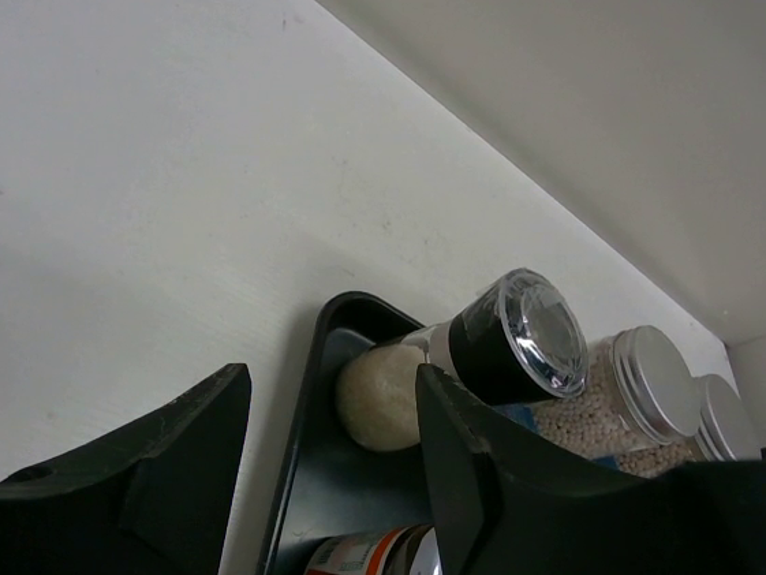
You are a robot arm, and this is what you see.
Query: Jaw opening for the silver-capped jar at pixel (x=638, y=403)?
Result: Something like 0.055 m.
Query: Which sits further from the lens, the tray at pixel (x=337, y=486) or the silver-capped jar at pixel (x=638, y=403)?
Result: Probably the tray.
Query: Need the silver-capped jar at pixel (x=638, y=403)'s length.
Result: My estimate is 0.080 m.
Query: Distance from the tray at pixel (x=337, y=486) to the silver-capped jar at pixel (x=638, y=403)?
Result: Approximately 0.160 m.
